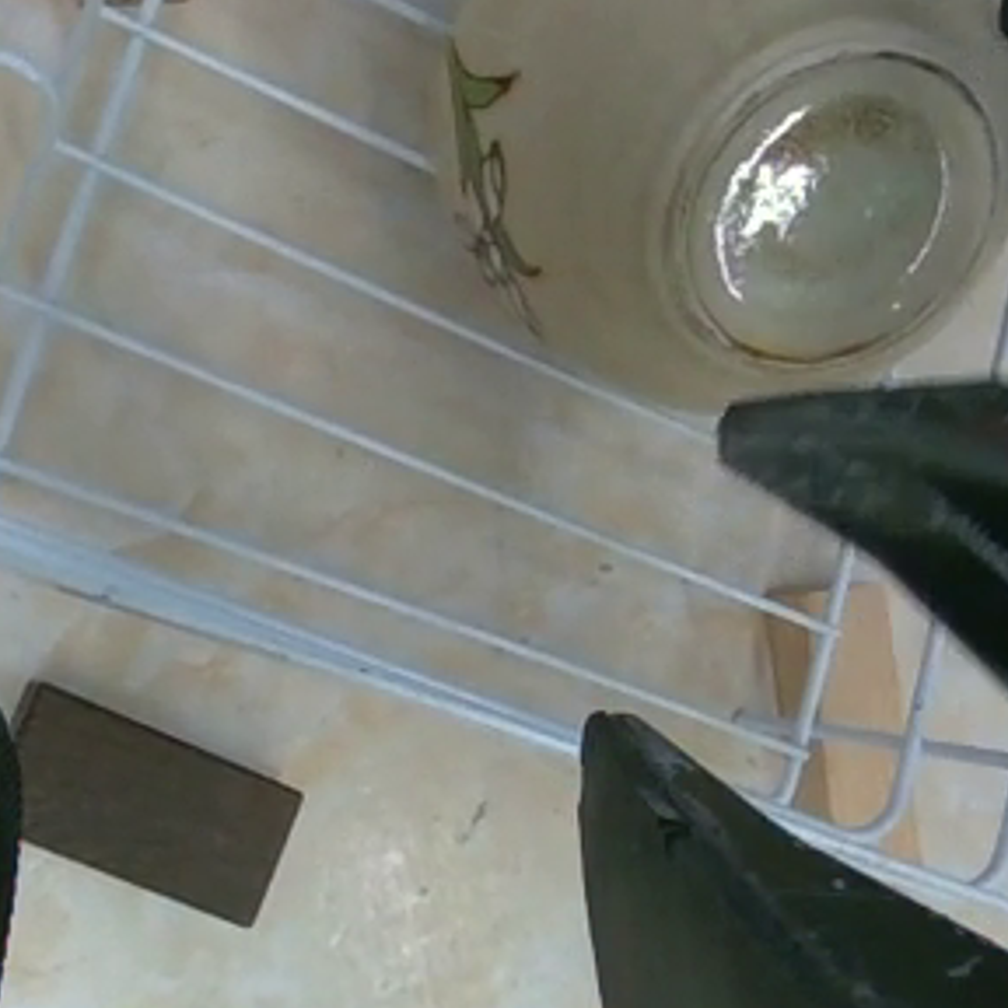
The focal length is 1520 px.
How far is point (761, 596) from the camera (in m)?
0.36
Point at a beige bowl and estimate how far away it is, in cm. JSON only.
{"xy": [736, 99], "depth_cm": 24.9}
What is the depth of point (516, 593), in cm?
34.5
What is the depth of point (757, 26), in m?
0.25
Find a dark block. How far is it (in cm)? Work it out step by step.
Position in the image: (159, 803)
Opposite edges: (112, 875), (168, 735)
Span in the image = √((168 - 112)² + (875 - 735)²) = 151 px
Actual span ≈ 2.9 cm
Distance = focal length · actual span / span in the image = 1520 · 2.9 / 151 = 29.2 cm
